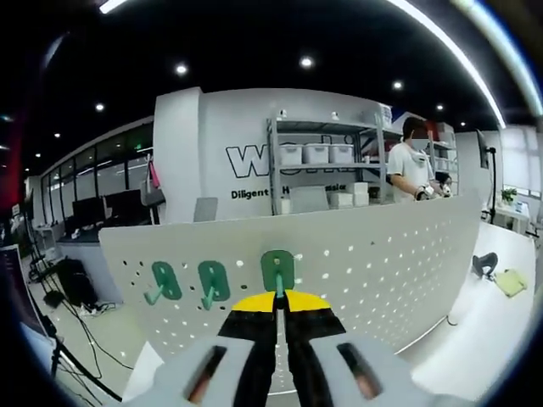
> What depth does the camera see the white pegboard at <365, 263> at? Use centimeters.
16.5 centimeters.
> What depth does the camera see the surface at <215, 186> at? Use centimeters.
245.8 centimeters.
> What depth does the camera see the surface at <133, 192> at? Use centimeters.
234.7 centimeters.
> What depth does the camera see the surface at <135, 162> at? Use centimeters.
252.1 centimeters.
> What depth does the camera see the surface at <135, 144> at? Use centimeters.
249.2 centimeters.
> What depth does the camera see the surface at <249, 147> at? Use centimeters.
244.2 centimeters.
